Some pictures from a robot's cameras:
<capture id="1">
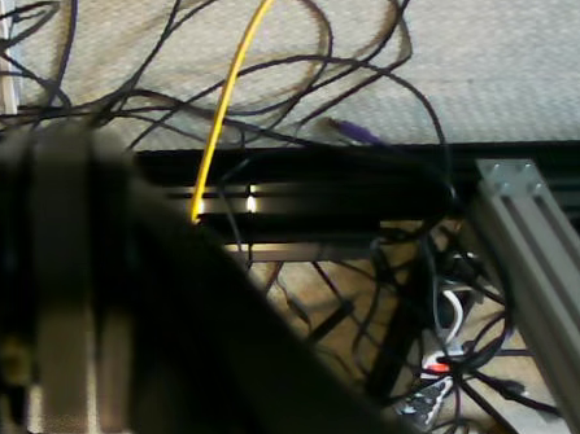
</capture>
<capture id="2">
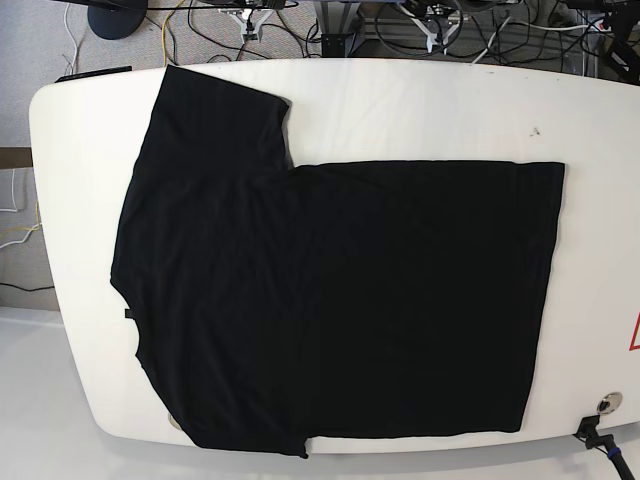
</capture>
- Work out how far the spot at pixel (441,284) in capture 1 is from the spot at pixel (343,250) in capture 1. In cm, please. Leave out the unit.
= 10.2
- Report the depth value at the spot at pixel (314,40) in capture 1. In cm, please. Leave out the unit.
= 68.9
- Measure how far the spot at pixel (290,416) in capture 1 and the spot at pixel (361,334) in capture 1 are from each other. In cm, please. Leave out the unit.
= 80.7
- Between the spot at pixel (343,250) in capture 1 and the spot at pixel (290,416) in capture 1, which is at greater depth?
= spot at pixel (343,250) in capture 1
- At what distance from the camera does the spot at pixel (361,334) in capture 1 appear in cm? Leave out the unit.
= 86.2
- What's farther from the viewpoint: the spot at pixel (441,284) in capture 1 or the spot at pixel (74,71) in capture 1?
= spot at pixel (441,284) in capture 1
